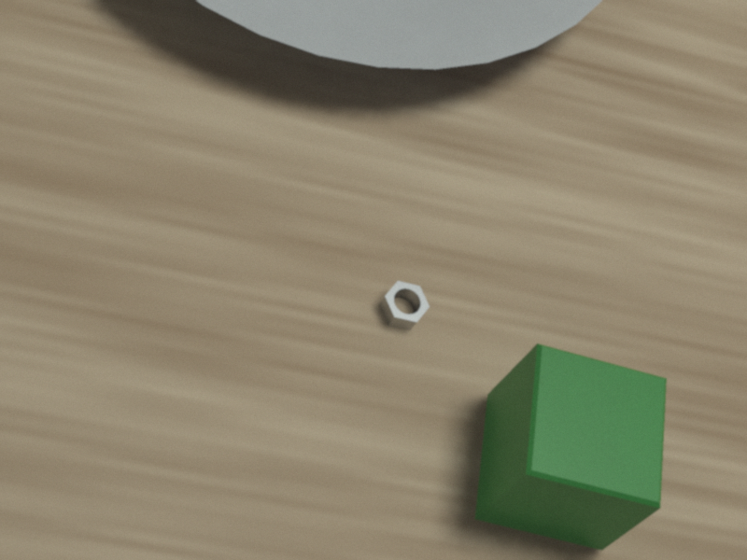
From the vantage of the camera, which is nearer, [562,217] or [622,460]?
[622,460]

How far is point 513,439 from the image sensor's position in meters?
0.40

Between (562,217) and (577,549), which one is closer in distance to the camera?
(577,549)

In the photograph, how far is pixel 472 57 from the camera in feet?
1.45

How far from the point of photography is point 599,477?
1.282 ft

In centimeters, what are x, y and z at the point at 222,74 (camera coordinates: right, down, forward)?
(-3.7, -5.0, 44.3)

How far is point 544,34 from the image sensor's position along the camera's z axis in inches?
17.83

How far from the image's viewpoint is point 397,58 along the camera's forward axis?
17.13 inches

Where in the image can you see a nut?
(412, 298)

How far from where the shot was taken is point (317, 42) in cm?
43.0

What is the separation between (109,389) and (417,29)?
121 mm

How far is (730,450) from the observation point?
44.3 centimetres

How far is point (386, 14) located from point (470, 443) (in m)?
0.11

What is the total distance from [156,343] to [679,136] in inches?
6.22

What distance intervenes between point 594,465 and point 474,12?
0.422 ft

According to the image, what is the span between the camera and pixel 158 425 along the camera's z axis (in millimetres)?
398

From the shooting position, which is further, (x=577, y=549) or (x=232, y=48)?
(x=232, y=48)

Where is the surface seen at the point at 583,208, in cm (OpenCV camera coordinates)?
(5.3, -1.8, 46.0)
